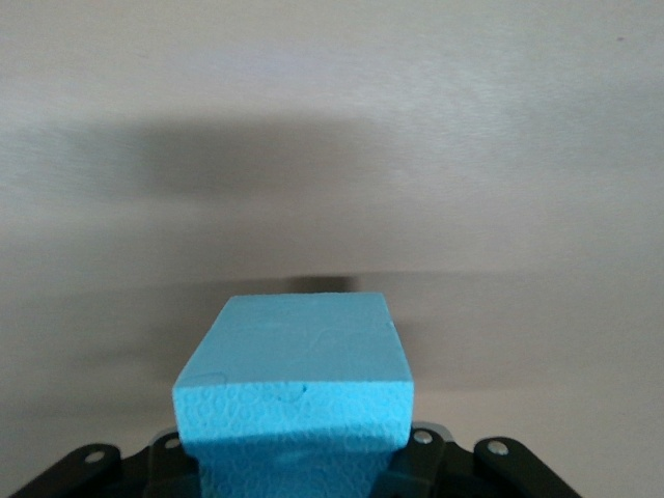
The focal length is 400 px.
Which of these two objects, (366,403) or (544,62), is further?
(544,62)

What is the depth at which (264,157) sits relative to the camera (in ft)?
0.549

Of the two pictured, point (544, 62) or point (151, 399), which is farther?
point (151, 399)

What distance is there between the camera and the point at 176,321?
186 millimetres

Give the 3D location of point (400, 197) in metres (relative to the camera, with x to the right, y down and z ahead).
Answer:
(0.029, -0.023, 0.172)

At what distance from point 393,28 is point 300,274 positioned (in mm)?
107

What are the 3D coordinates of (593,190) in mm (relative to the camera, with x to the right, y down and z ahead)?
(112, -26, 172)

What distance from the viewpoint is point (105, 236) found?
17.5 centimetres

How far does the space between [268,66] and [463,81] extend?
7.8 centimetres

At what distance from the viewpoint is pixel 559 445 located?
20.6cm

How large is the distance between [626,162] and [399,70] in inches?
4.10

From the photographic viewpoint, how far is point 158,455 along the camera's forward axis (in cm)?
10.5

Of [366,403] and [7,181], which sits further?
[7,181]

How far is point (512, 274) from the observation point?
0.181 metres

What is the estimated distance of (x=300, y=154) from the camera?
16.7cm

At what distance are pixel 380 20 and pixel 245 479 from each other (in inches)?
6.40

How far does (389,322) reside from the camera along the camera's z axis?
0.129 meters

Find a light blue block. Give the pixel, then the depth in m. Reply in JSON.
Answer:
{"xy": [296, 388], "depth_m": 0.097}
